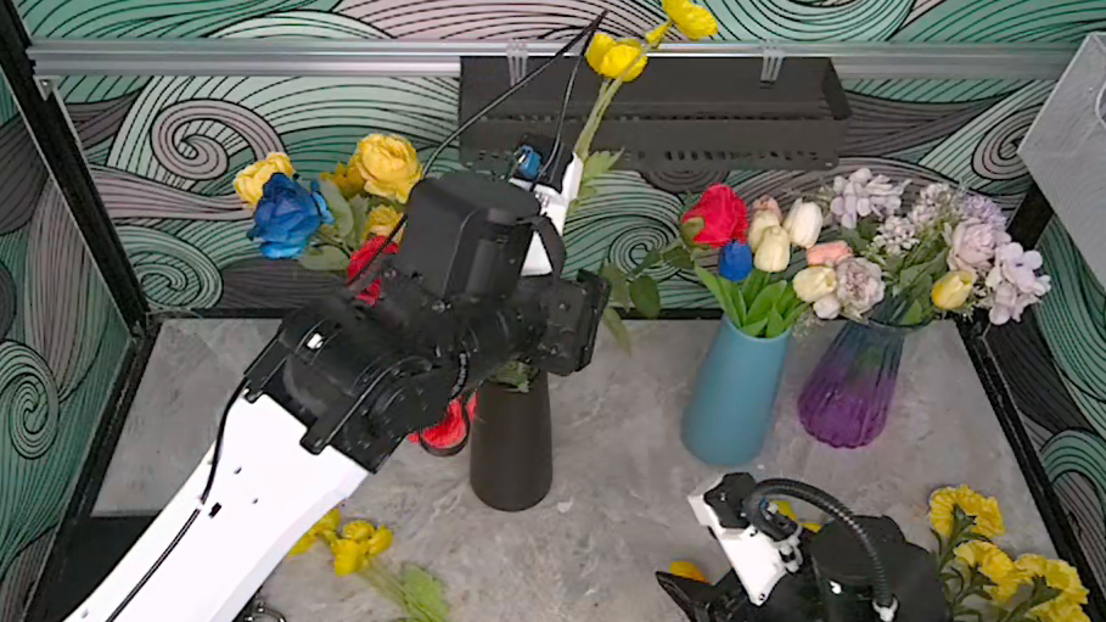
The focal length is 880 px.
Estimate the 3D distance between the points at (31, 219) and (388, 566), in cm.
57.9
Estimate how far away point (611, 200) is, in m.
1.138
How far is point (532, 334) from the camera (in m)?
0.560
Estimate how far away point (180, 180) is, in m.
1.119
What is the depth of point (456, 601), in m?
0.959
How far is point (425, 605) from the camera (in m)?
0.936
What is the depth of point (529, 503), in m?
1.029
